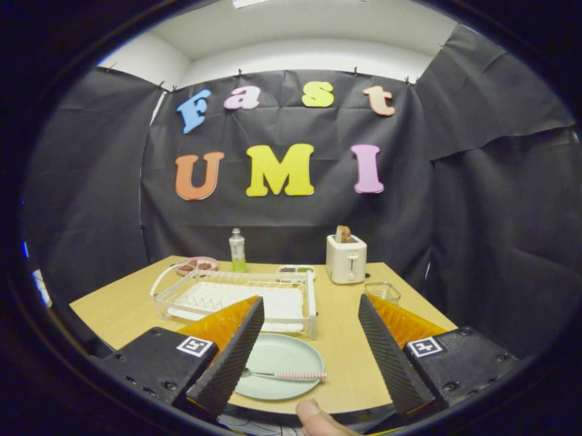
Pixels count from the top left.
Q1. The toaster seen at (x=346, y=259) is how far from the bottle seen at (x=237, y=251)? [m] Tell me briefly.
A1. ~0.421 m

Q2. Tell me if the wooden table seen at (x=345, y=339) is beyond 0.2 m from the camera. (yes/no)
A2. yes

Q3. Could you estimate how far the pale green plate seen at (x=279, y=366) is from the camera? [m] Tell me briefly.
A3. Around 0.239 m.

Q4. am i right that the toaster seen at (x=346, y=259) is further from camera than the bottle seen at (x=237, y=251)
(yes/no)
A4. no

Q5. Between point (x=451, y=142) and point (x=375, y=144), which is further from where the shot was taken? Answer in a sentence.
A5. Point (x=375, y=144) sits farther back.

